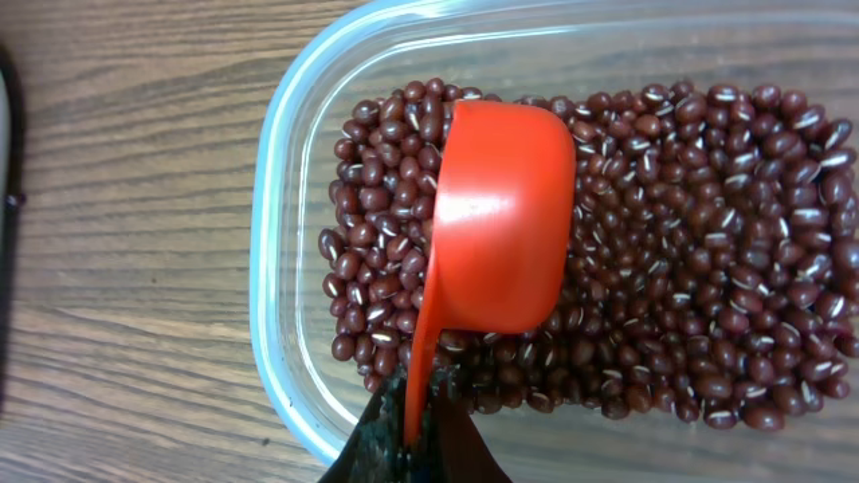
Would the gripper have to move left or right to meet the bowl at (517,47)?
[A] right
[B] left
[A]
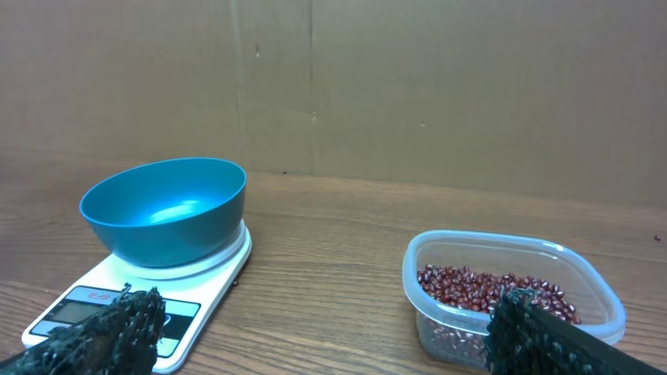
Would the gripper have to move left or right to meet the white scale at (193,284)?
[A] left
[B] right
[A]
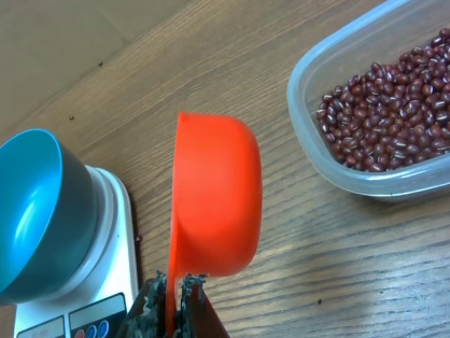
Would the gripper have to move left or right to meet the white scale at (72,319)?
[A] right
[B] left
[B]
